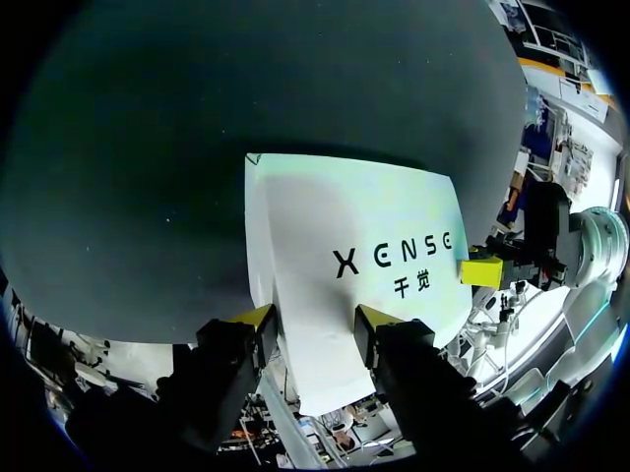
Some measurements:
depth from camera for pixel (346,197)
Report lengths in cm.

Estimated at 13.7 cm.

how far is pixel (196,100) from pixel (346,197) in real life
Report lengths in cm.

I'd say 12.4 cm.

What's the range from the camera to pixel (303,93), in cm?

Approximately 13.0 cm.

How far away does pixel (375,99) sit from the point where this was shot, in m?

I'd say 0.152 m.

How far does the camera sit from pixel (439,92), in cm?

Pixel (439,92) sits about 17.0 cm away.

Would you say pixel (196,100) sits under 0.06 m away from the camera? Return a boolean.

False

